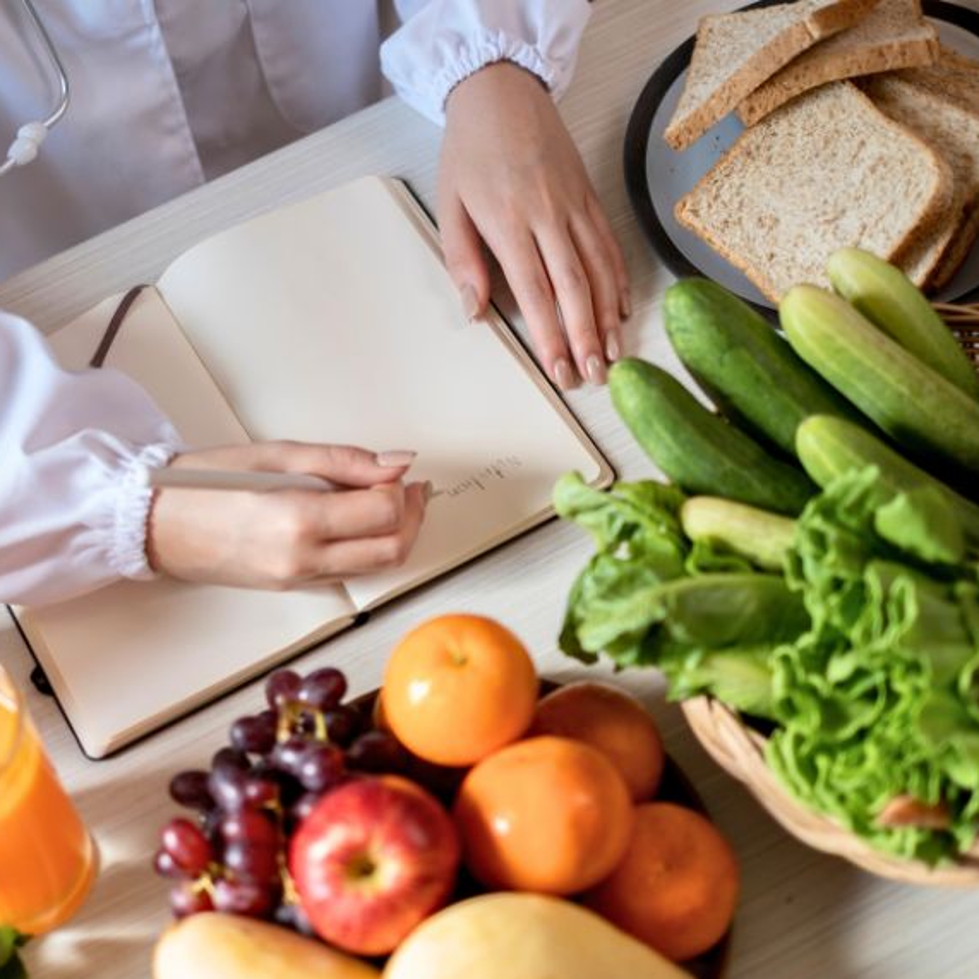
Test: the open notebook at (318,379) width greater than 60 cm?
Answer:
no
What would you say the width of the sliced bread at (816,189) is?
Answer:
It's about 9.5 cm across.
hey which is further back, the cucumber at (974,522) or the sliced bread at (816,189)
Answer:
Probably the sliced bread.
Q: distance between the open notebook at (318,379) and the sliced bread at (816,189)?
Answer:
Around 28.3 cm, point to point.
I want to know how far the bunch of grapes at (264,796) is from the camera.
Answer:
Approximately 90.1 cm.
